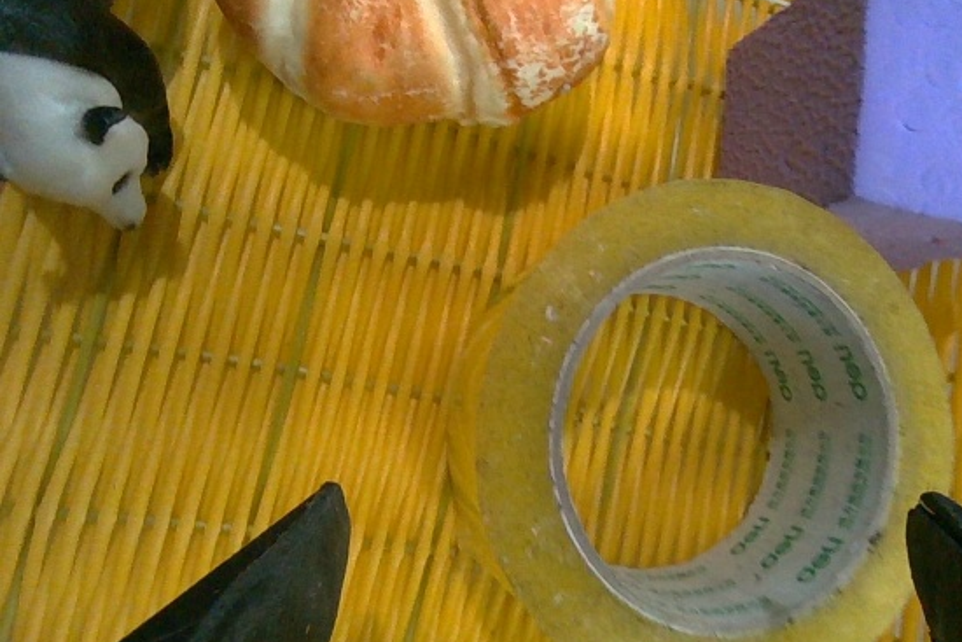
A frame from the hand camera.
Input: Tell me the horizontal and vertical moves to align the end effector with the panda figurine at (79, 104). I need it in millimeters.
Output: 97 left and 48 up
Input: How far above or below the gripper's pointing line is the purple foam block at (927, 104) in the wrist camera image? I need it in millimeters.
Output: 43 up
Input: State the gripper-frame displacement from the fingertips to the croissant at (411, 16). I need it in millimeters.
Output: 38 left, 61 up and 78 forward
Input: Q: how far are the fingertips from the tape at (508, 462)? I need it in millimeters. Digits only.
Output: 35
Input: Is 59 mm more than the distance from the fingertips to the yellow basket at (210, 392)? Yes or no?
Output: No.
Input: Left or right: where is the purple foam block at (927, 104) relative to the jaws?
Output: right
